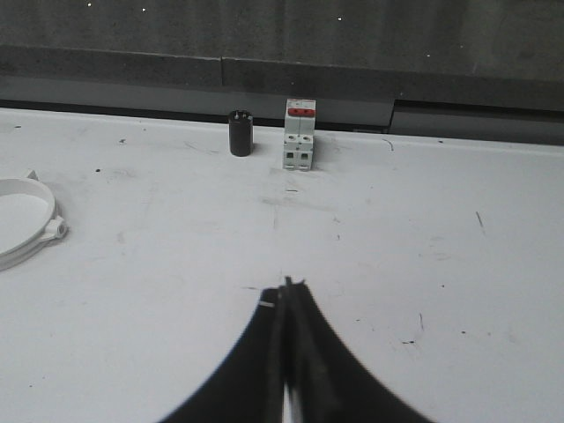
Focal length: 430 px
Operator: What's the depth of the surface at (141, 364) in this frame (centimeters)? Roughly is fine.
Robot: ~34 centimeters
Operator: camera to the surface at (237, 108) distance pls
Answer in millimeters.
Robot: ~604 millimeters
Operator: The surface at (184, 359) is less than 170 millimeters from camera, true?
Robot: no
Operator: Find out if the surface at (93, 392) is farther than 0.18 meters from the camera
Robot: yes
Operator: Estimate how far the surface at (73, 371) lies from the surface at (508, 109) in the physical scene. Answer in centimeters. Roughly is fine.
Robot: ~57 centimeters
